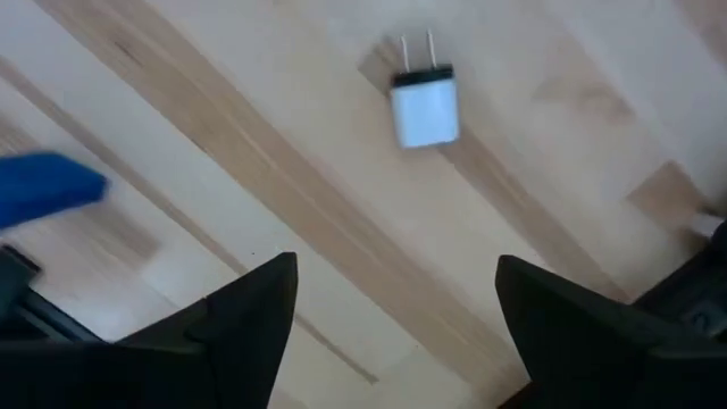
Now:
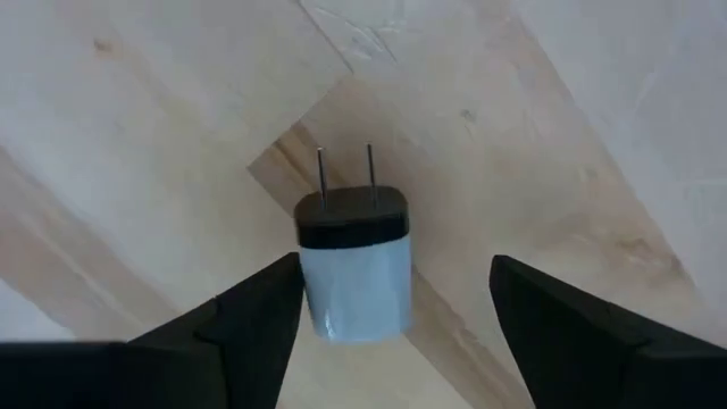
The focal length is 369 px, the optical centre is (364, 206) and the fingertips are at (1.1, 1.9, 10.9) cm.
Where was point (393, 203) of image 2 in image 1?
[445, 64]
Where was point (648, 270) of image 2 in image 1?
[603, 108]
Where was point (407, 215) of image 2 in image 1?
[454, 72]
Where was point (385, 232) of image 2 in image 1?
[441, 75]
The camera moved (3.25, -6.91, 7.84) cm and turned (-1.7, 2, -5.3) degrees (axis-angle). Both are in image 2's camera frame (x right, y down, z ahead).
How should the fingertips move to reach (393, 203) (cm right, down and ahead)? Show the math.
In image 1: (445, 64)
Lens distortion: small
With the camera's turn undone = (445, 64) rotated by (1.7, -2, 5.3) degrees = (446, 60)
Parallax in y = 60 - 203 = -143 px
Pixels from centre = 60 - 206 = -146 px
Depth = (focal length × move down - pixels from centre × move ahead) / parallax = (369 × (-6.91) - (-146) × 7.84) / (-143) = (-2549.79 - (-1144.64)) / (-143) = -1405.15 / (-143) = 9.8 cm
Right of the camera = (x - centre x) × depth / focal length = (393 - 364) × 9.8 / 369 = 0.8 cm
Down from the camera = (y - centre y) × depth / focal length = (203 - 206) × 9.8 / 369 = -0.1 cm
Offset = (right, down, depth) - fingertips = (0.8, -0.1, 9.8) - (1.1, 1.9, 10.9) = (-0.3, -2.0, -1.1) cm
Between the fingers? no
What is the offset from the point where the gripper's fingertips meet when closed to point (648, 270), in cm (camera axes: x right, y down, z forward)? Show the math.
In image 1: (603, 108)
Lens distortion: small
With the camera's turn undone = (603, 108) rotated by (1.7, -2, 5.3) degrees = (595, 120)
Parallax in y = 120 - 270 = -150 px
Pixels from centre = 120 - 206 = -86 px
Depth = (focal length × move down - pixels from centre × move ahead) / parallax = (369 × (-6.91) - (-86) × 7.84) / (-150) = (-2549.79 - (-674.24)) / (-150) = -1875.55 / (-150) = 12.5 cm
Right of the camera = (x - centre x) × depth / focal length = (648 - 364) × 12.5 / 369 = 9.6 cm
Down from the camera = (y - centre y) × depth / focal length = (270 - 206) × 12.5 / 369 = 2.2 cm
Offset = (right, down, depth) - fingertips = (9.6, 2.2, 12.5) - (1.1, 1.9, 10.9) = (8.5, 0.3, 1.6) cm
Between the fingers? no
